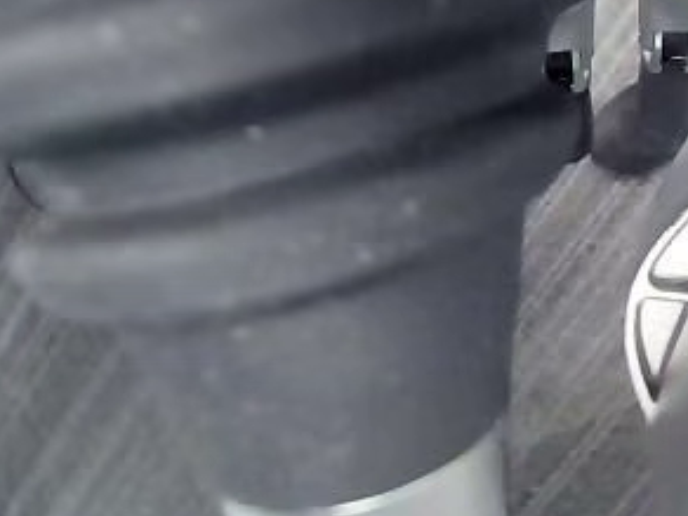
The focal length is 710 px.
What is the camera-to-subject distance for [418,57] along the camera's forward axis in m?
0.056

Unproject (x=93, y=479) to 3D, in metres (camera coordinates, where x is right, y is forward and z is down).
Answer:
(-0.263, 0.848, 0.240)

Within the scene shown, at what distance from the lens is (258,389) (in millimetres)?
66

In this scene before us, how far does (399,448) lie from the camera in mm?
69

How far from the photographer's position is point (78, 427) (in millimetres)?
838

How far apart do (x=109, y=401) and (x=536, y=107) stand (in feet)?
2.660

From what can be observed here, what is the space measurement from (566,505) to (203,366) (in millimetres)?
656

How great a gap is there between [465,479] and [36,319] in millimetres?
818

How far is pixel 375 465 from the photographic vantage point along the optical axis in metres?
0.069

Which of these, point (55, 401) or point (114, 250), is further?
point (55, 401)

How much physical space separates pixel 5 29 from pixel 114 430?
818 mm

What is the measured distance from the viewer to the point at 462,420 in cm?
7.0

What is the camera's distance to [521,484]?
658 mm

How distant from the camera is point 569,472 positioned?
635 millimetres

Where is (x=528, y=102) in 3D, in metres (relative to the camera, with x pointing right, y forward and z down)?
(0.016, 0.061, -0.014)

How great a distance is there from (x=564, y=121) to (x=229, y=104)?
0.029m

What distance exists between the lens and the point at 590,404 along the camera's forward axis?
0.611 m

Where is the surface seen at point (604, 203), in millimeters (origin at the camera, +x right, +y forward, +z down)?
(216, 563, -44)

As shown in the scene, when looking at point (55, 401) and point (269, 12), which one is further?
point (55, 401)
